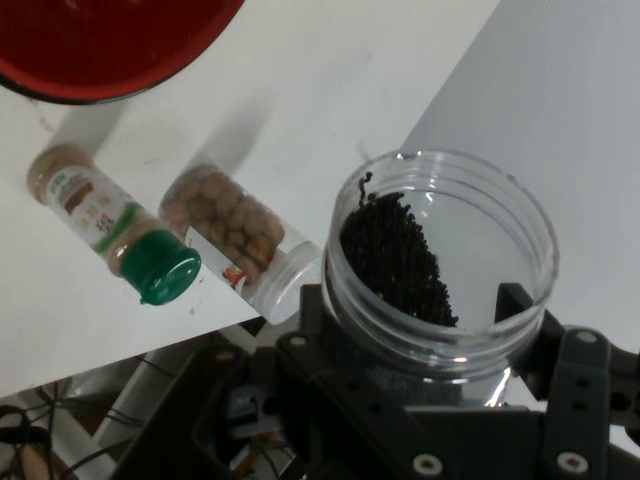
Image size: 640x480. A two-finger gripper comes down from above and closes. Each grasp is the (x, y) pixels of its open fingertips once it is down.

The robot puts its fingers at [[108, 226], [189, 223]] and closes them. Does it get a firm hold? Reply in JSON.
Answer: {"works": true}

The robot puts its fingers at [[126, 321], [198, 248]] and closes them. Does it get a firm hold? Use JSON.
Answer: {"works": false, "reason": "misses"}

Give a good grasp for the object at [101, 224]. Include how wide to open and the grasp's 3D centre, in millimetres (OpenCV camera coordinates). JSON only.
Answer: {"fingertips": [[94, 290], [178, 207]], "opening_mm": 61, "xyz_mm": [-98, 5, 323]}

